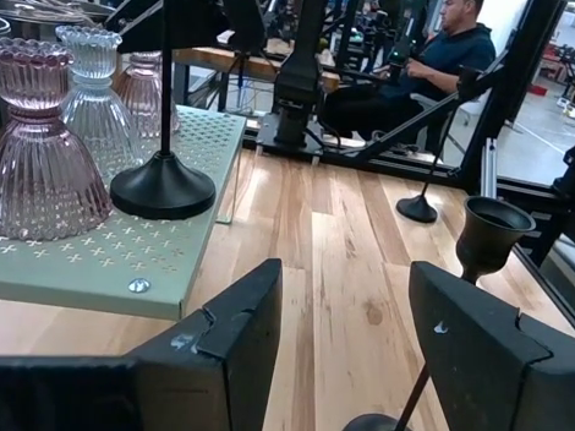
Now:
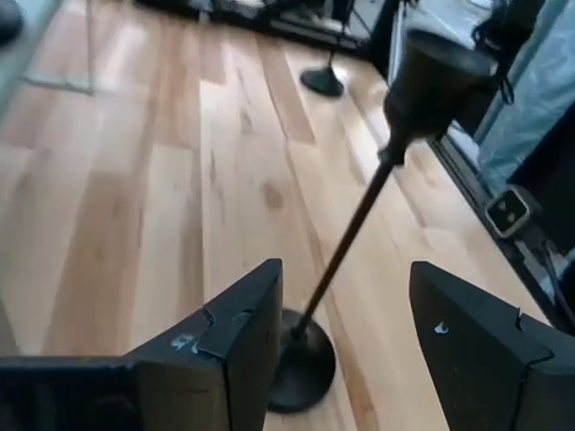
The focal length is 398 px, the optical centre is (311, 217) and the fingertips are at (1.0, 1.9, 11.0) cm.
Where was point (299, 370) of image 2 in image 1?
out of view
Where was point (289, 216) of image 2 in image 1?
[387, 330]
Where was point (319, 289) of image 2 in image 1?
[412, 397]
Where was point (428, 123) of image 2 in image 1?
[491, 263]
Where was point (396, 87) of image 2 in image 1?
[463, 238]
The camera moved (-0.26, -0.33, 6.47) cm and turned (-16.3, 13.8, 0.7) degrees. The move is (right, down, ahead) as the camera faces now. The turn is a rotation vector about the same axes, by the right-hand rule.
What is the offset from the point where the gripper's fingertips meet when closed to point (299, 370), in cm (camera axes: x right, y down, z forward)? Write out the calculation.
In image 1: out of view, so can't triangulate
Depth ≈ 25.0 cm
Right of the camera = (x - centre x) * depth / focal length = (299 - 311) * 25.0 / 398 = -0.8 cm
Down from the camera = (y - centre y) * depth / focal length = (370 - 217) * 25.0 / 398 = 9.6 cm
Offset = (right, down, depth) - fingertips = (-0.8, 9.6, 25.0) - (1.0, 1.9, 11.0) = (-1.8, 7.7, 14.0) cm
Between the fingers? no
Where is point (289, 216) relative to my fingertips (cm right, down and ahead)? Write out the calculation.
In image 1: (387, 330)
Lens distortion: small
Without the rotation = (387, 330) rotated by (16.3, -13.8, -0.7) degrees = (289, 212)
Shift in y = 212 - 216 = -4 px, too small to triangulate
Depth ≈ 36.8 cm
Right of the camera = (x - centre x) * depth / focal length = (289 - 311) * 36.8 / 398 = -2.0 cm
Down from the camera = (y - centre y) * depth / focal length = (216 - 217) * 36.8 / 398 = -0.1 cm
Offset = (right, down, depth) - fingertips = (-2.0, -0.1, 36.8) - (1.0, 1.9, 11.0) = (-3.0, -2.0, 25.8) cm
Between the fingers? no
